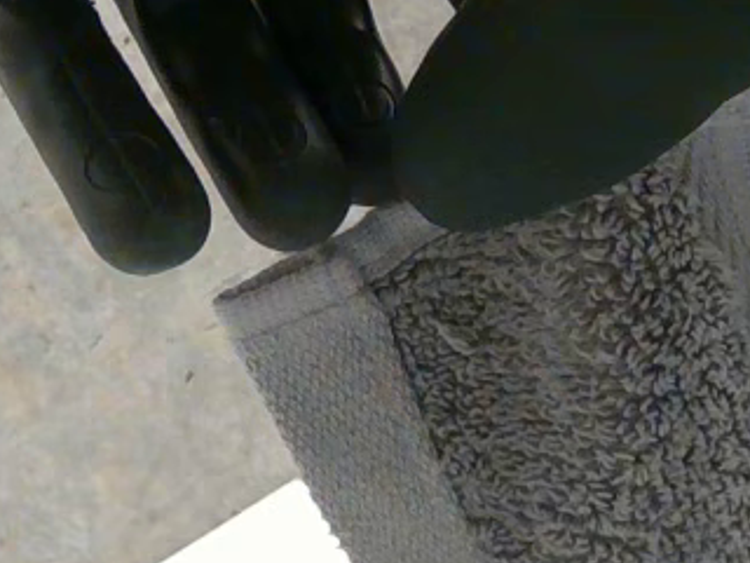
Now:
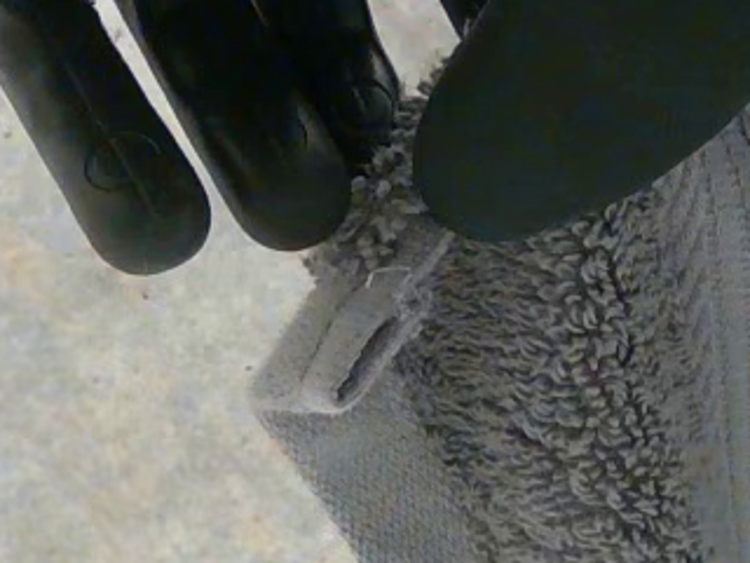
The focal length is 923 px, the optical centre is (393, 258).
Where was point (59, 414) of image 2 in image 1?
out of view
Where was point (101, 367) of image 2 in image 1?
out of view
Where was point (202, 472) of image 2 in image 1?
out of view
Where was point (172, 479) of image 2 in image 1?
out of view
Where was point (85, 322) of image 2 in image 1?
out of view
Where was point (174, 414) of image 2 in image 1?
out of view
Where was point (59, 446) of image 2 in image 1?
out of view
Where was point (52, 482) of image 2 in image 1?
out of view
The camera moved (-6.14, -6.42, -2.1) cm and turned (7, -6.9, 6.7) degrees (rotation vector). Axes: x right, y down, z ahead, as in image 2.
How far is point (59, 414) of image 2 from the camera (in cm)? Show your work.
In image 1: out of view, so can't triangulate
Depth by eye ≈ 62.4 cm
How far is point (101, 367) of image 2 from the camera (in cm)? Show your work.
In image 1: out of view, so can't triangulate
Depth by eye ≈ 63.2 cm
